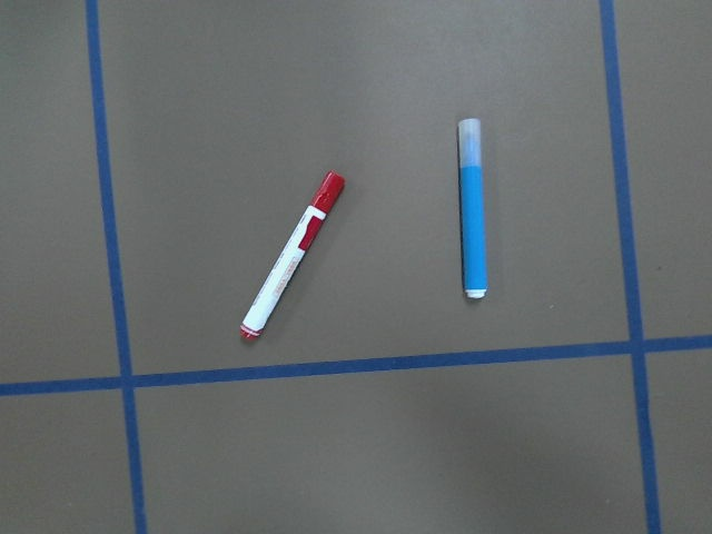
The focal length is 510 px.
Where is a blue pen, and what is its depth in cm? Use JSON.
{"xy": [468, 128], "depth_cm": 37.9}
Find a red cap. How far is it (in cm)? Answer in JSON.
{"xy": [329, 189], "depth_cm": 38.6}
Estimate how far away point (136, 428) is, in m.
0.410
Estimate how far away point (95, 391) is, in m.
0.413
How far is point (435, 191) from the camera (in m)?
0.391
